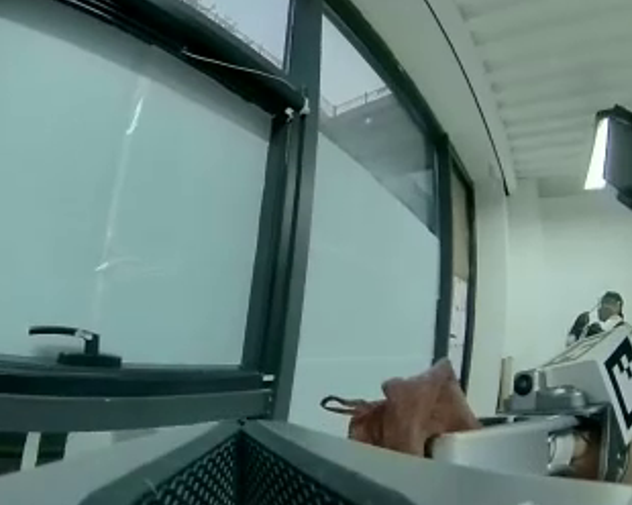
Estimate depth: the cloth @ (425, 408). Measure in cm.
17.4 cm
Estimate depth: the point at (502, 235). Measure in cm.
293.7 cm
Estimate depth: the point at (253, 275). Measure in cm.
81.6 cm
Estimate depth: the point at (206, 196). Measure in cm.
71.8 cm
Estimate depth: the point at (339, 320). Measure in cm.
114.2 cm
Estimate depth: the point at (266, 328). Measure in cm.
76.5 cm
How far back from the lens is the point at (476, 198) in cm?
311.9 cm
